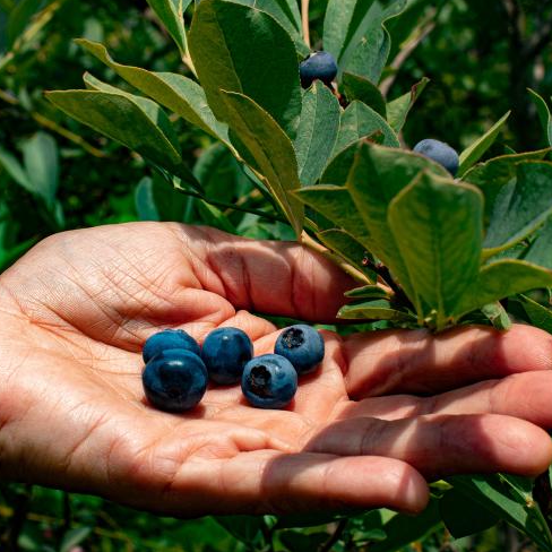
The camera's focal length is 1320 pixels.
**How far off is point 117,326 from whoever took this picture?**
~40.0 cm

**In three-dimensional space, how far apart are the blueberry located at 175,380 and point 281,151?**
~8.8 cm

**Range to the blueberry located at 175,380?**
~35.5 cm

